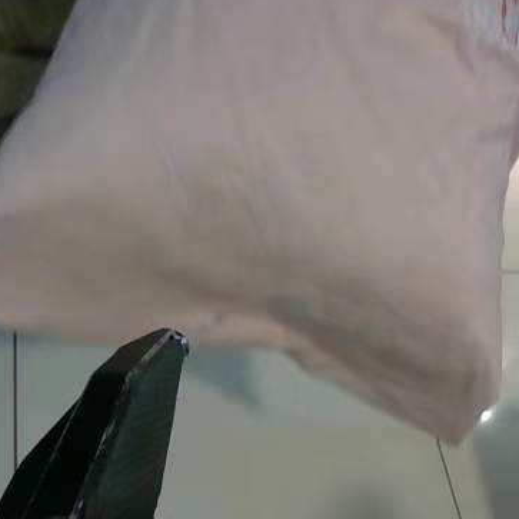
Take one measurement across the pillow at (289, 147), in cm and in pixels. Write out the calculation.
Actual size ≈ 33.8 cm
Endpoints: (38, 88), (504, 199)
Size in the image = √((504 - 38)² + (199 - 88)²) = 479 px
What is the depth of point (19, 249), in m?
0.36
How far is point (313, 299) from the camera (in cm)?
41.4
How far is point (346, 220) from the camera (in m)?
0.38
